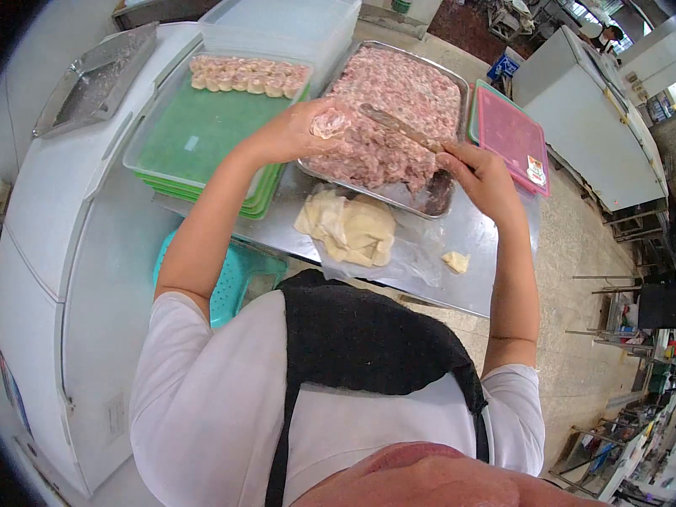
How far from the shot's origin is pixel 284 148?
0.890ft

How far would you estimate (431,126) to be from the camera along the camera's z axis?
0.512 meters

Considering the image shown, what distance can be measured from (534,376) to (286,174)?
22.70 inches

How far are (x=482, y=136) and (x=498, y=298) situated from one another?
0.479 metres

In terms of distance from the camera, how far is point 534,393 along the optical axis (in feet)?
0.685

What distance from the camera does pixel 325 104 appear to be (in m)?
0.268

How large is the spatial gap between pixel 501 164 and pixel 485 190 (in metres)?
0.040

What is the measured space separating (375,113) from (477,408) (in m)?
0.334

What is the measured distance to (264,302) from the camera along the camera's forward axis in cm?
26.1

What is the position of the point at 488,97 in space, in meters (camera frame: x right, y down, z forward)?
(0.462, -0.498, 0.608)

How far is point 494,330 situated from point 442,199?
11.60 inches

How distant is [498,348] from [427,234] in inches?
11.84

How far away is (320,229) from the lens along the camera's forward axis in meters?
0.518

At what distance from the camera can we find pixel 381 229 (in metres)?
0.513

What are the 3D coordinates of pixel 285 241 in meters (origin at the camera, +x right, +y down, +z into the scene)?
(-0.107, -0.025, 0.526)

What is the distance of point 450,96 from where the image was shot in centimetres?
54.0

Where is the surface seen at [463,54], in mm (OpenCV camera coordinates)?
(1166, -1939, 1736)

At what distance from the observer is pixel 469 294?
548mm
